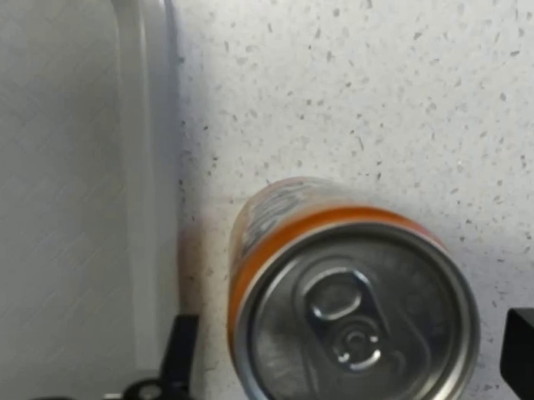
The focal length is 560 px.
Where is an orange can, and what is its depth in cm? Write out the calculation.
Pixel: (353, 310)
Opposite edges: (228, 310), (478, 318)
Span in pixels = sqrt((478 - 228)^2 + (318 - 310)^2) = 250 px
Actual span: about 5.5 cm
Distance from the camera = focal length * actual span / span in pixels = 560 * 5.5 / 250 = 12.3 cm
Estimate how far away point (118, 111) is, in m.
0.206
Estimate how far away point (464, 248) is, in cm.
22.5
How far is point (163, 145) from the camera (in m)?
0.196
